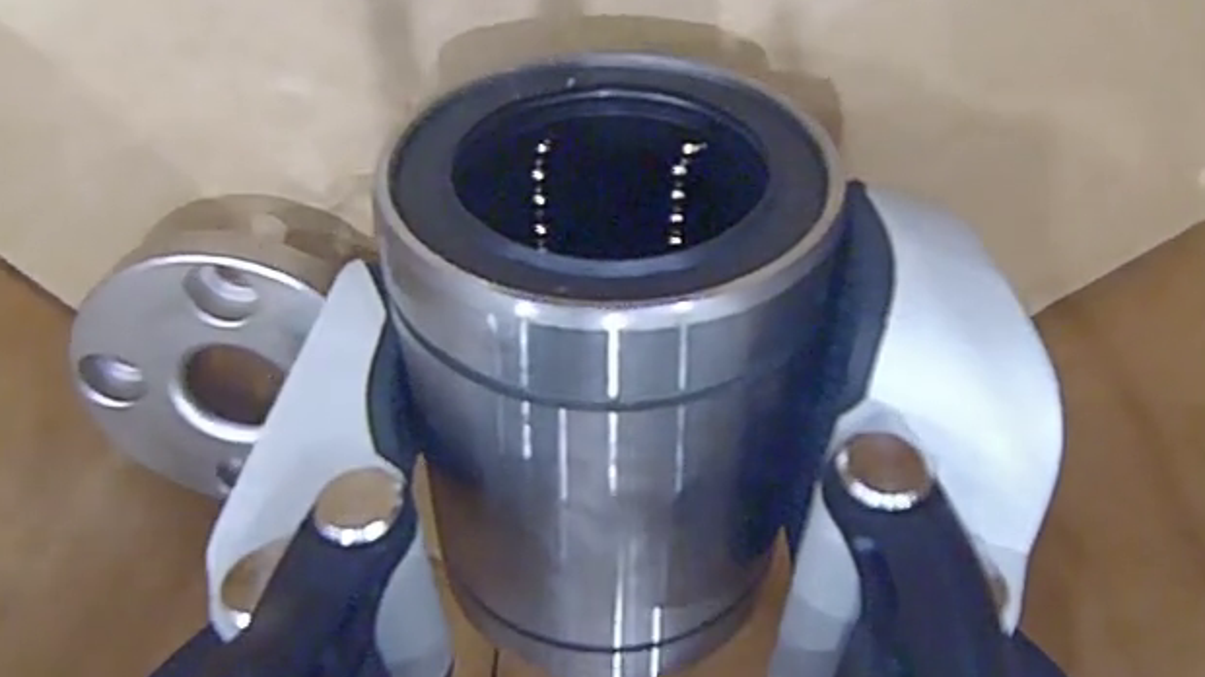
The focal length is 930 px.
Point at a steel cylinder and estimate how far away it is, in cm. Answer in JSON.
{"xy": [605, 370], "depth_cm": 9.0}
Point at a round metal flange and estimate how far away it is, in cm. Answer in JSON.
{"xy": [179, 370], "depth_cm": 15.5}
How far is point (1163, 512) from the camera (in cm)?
13.5
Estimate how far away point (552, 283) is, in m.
0.090
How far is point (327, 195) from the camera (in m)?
0.160
